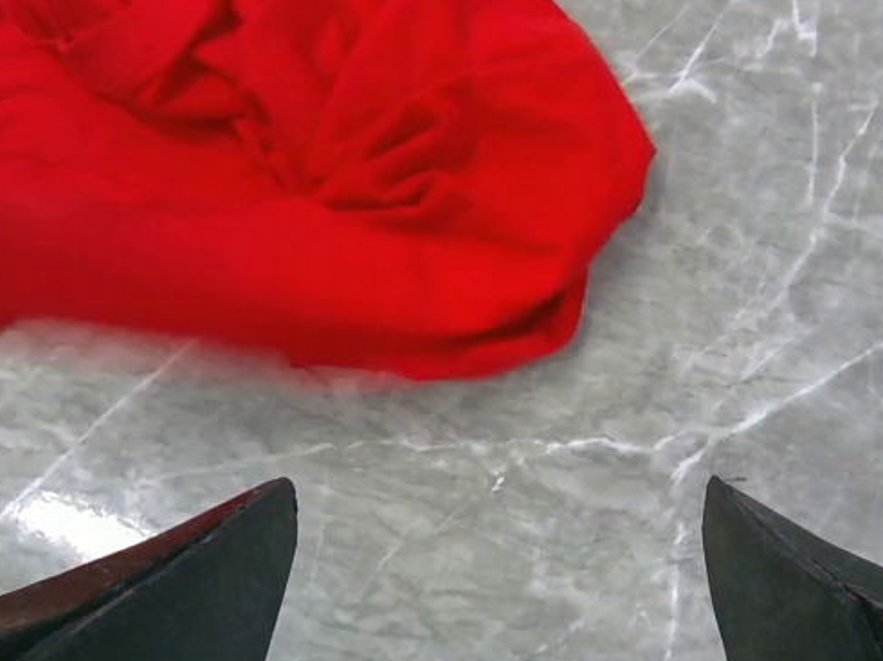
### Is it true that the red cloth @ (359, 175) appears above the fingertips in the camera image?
Yes.

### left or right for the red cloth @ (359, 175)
I'd say left.

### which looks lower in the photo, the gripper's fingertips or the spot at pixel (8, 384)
The gripper's fingertips are lower in the photo.

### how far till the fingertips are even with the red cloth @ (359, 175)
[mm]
190 mm in the pointing direction.

